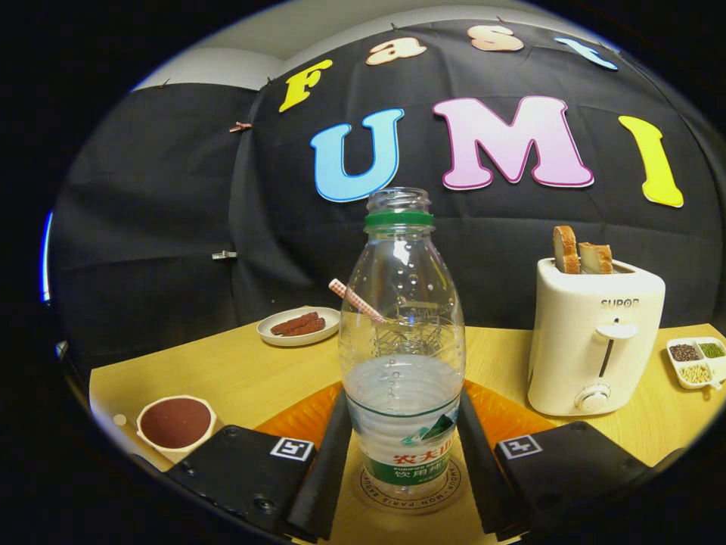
Which of pixel [233, 384] and the orange mat @ [509, 418] is at the greater distance from the camera? pixel [233, 384]
What's the camera's distance to the white toaster @ [592, 340]? 11.3 centimetres
Can you tell how far the checked straw @ [355, 301] is from the camera? 10.3 centimetres
Need depth of pixel [426, 430] from the camera. 8.8 centimetres
What's the depth to pixel [249, 173]? 96.9 centimetres
